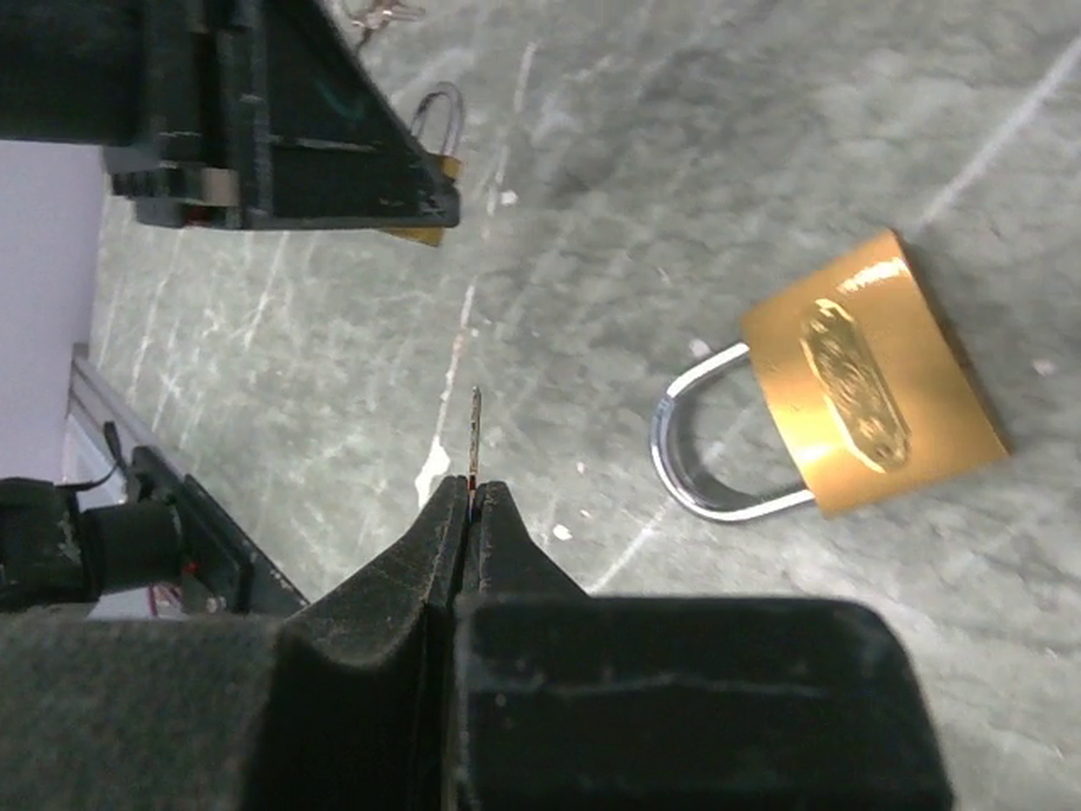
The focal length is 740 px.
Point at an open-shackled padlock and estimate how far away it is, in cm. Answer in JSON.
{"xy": [884, 421], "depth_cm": 19.7}
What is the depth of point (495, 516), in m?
0.118
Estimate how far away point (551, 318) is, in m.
0.299
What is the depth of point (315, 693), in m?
0.041
